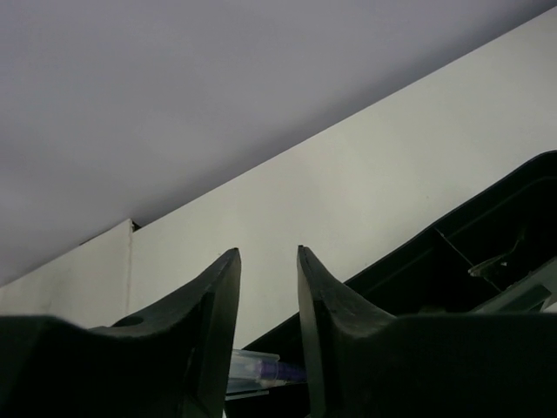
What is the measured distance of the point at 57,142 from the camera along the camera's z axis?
1.275 feet

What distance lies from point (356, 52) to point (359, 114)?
0.070m

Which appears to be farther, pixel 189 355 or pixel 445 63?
pixel 445 63

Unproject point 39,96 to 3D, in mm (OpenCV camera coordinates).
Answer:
(-246, -118, 348)

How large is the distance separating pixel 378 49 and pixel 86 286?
1.555 ft

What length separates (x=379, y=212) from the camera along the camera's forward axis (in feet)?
1.088

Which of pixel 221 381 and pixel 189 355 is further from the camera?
pixel 221 381

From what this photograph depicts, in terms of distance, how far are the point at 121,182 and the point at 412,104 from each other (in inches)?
14.82

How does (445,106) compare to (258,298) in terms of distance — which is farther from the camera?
(445,106)

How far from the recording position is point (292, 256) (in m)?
0.345

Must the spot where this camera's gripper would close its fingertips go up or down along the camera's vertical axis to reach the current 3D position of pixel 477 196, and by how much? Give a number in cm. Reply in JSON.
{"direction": "up", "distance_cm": 2.8}

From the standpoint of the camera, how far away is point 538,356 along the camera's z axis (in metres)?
0.031

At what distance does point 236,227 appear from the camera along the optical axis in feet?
1.321

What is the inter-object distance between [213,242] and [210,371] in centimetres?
32.2

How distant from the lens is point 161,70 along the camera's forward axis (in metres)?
0.360

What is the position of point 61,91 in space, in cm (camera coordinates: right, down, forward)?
(-22.5, -12.3, 35.0)

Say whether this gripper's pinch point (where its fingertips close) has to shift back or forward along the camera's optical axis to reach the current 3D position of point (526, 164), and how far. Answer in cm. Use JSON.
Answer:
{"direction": "forward", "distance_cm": 4.6}

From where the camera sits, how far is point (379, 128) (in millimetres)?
396

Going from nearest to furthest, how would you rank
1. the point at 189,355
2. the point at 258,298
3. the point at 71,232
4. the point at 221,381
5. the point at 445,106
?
the point at 189,355, the point at 221,381, the point at 258,298, the point at 445,106, the point at 71,232

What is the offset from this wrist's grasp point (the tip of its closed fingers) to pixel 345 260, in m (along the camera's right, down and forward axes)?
(0.066, 0.026, 0.169)

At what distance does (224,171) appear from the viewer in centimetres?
47.7

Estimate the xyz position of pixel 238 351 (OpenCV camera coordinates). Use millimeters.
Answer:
(-24, 79, 194)

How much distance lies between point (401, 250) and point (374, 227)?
0.126 metres

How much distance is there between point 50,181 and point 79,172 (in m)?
0.038

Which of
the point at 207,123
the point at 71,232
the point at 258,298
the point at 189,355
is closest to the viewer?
the point at 189,355

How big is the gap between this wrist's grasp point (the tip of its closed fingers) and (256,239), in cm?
23.1

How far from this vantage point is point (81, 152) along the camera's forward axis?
0.406m
